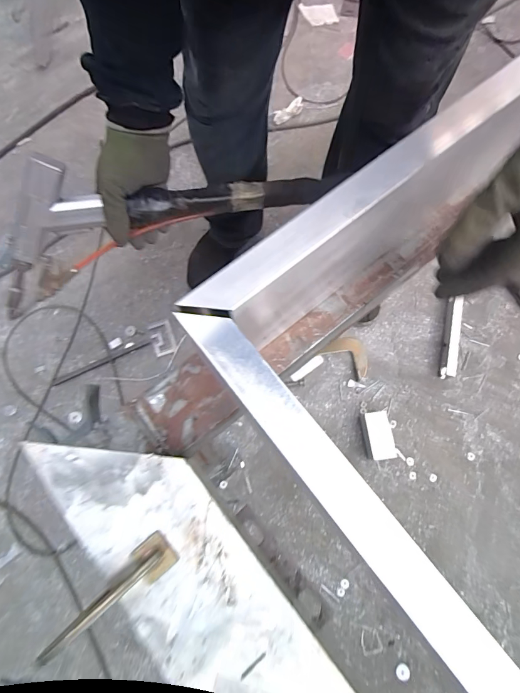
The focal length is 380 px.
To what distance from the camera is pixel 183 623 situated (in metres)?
0.283

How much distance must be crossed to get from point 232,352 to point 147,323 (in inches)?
29.62

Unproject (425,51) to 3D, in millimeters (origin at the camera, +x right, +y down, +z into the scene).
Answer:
(206, -366, 472)

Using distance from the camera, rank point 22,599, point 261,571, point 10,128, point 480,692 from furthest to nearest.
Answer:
point 10,128
point 22,599
point 261,571
point 480,692

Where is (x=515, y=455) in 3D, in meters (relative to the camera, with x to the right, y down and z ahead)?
(0.580, 0.248, 0.861)

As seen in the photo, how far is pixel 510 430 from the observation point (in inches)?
34.49

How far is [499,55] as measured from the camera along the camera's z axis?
1234 mm

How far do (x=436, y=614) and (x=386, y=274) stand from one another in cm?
33.1

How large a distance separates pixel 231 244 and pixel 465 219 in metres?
0.698

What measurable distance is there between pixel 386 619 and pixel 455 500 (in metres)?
0.284

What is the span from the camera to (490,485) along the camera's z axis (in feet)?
2.771

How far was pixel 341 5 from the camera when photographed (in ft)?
4.181

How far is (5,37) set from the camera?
1237mm

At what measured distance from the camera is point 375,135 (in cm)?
59.2

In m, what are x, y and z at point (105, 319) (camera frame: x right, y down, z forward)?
(-0.394, -0.068, 0.968)

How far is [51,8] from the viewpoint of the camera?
1159mm

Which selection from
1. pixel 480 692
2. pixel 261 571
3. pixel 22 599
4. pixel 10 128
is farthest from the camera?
pixel 10 128

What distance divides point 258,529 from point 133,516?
127 mm

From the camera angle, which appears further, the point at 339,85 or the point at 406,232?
the point at 339,85

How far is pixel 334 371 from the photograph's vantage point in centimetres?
93.2

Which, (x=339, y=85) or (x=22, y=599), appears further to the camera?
(x=339, y=85)

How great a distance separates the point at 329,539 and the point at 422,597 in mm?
653

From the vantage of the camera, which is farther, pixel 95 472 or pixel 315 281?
pixel 315 281
